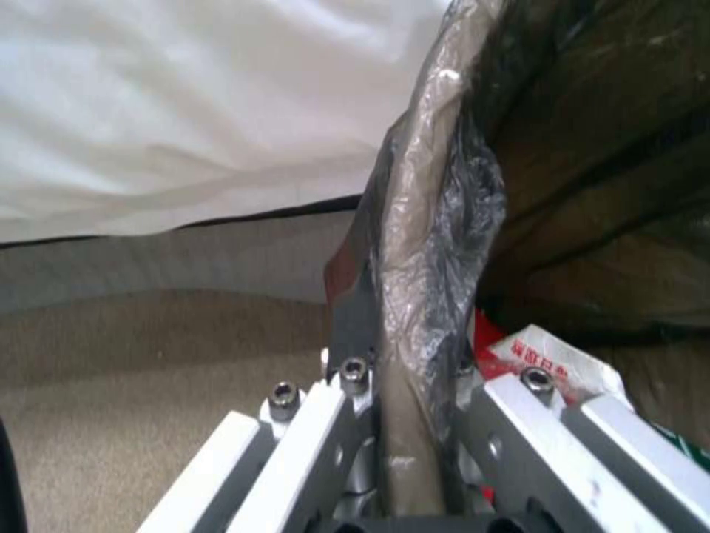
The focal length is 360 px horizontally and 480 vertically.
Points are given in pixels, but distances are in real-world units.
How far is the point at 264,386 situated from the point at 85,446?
238 mm

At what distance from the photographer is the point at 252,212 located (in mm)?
352

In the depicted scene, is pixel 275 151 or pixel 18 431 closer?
pixel 275 151

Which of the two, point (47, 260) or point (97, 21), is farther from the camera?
point (47, 260)

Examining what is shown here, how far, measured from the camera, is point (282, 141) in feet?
0.92

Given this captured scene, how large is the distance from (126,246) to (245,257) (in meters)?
0.17

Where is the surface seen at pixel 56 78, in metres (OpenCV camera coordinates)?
(-0.194, -0.095, 0.232)

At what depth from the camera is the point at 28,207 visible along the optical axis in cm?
29.7

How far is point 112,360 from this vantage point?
1.759 feet

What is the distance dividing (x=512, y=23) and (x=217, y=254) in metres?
0.48

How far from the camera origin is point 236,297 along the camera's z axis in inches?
23.41

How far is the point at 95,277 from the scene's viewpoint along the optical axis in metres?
0.55

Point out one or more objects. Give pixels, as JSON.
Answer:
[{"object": "bag-covered lip", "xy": [421, 296]}]

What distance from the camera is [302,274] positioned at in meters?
0.55

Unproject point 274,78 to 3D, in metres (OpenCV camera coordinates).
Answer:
(-0.055, -0.100, 0.246)

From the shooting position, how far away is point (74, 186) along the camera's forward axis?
0.933ft

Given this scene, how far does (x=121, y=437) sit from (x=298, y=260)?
29.9 cm

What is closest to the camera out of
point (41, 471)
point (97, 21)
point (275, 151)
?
point (97, 21)
